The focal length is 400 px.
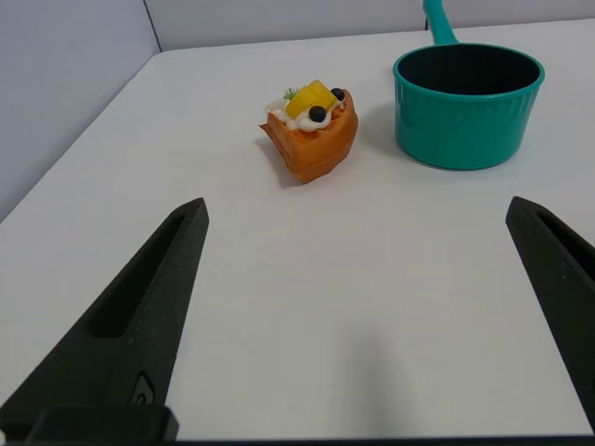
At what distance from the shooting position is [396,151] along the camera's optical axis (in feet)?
1.11

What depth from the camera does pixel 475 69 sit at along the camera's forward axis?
0.34 metres

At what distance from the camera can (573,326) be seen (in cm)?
8.3

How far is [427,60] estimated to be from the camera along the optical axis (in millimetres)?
346

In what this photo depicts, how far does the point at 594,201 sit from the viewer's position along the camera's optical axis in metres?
0.26

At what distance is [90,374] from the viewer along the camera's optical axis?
69 millimetres

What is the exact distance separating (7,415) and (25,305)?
0.761 ft

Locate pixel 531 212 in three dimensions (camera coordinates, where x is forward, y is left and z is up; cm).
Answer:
(10.4, -6.4, 0.3)

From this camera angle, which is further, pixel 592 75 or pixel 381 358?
pixel 592 75

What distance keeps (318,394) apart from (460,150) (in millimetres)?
207

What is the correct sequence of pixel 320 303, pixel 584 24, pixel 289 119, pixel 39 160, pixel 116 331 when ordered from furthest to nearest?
pixel 584 24, pixel 39 160, pixel 289 119, pixel 320 303, pixel 116 331

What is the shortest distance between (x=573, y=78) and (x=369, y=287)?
366mm

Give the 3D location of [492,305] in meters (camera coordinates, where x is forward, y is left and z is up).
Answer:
(0.211, -0.108, -0.046)

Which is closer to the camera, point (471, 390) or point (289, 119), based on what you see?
point (471, 390)

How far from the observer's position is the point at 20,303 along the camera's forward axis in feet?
0.86

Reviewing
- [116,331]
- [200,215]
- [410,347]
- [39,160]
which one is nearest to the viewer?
[116,331]

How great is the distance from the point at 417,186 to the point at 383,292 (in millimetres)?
108

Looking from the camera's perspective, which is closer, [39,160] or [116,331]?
[116,331]

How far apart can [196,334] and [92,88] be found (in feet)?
1.21

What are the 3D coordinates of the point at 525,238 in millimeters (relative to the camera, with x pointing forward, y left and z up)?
(107, -64, -4)

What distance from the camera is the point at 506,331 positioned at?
19.8 cm

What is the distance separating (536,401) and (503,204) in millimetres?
144

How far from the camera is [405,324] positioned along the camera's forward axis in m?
0.21
